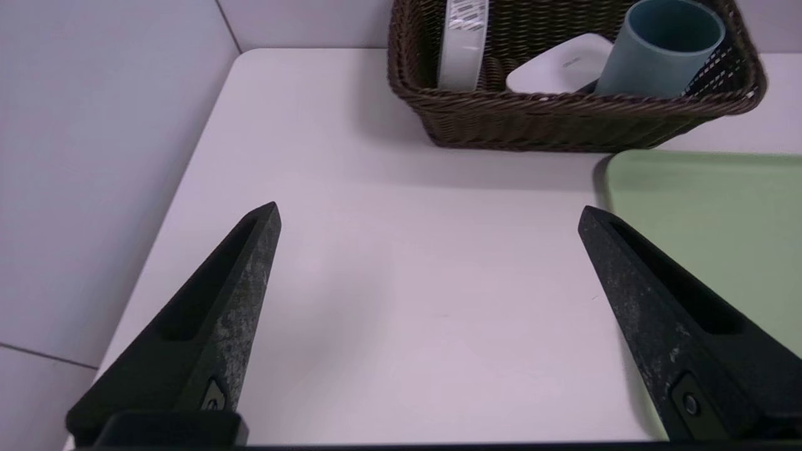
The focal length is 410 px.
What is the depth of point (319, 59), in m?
0.507
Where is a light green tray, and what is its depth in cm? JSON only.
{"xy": [711, 204], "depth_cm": 36.5}
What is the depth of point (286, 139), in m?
0.441
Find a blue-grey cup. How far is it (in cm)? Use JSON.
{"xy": [669, 38], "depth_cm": 35.2}
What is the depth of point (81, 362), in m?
0.346
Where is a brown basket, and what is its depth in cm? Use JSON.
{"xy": [491, 118], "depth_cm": 35.0}
